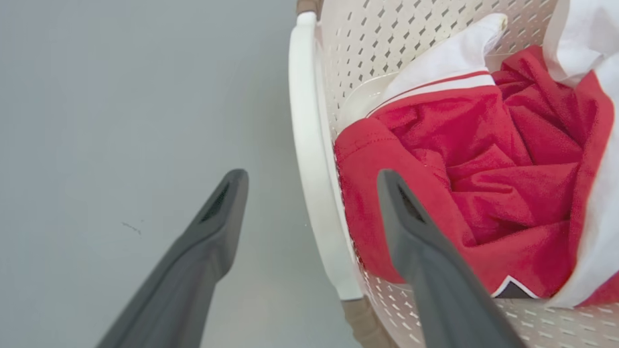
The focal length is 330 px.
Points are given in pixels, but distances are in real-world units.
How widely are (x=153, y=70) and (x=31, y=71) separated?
0.14m

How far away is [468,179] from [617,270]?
8.6 cm

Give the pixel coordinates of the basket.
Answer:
[315, 146]

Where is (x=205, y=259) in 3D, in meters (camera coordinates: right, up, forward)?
(-0.024, -0.020, 0.076)

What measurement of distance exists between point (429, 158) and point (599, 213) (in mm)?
85

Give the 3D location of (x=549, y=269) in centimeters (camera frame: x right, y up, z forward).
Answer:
(13.1, -5.2, 17.9)

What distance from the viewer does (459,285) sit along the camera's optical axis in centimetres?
6.7

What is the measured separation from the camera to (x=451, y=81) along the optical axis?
19.4 centimetres

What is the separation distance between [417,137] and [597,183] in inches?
3.56

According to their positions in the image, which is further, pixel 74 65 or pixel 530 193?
pixel 74 65

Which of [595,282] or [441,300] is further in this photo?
[595,282]

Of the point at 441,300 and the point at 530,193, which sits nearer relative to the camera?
the point at 441,300

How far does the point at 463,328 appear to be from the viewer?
0.201 ft

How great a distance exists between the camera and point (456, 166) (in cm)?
20.1

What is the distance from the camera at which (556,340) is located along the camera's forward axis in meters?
0.16

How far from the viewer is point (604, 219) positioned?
0.520 ft

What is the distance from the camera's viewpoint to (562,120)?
0.640ft

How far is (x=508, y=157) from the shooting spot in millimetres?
193
